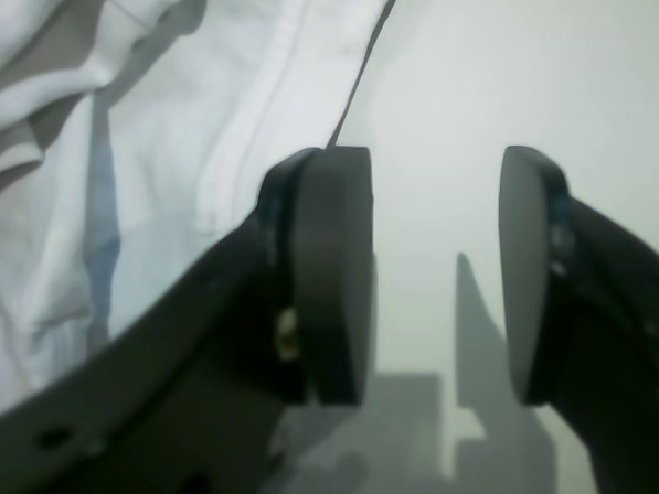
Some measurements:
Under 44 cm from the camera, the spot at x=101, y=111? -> yes
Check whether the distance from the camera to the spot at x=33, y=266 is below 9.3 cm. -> no
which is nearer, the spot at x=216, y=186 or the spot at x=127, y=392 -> the spot at x=127, y=392
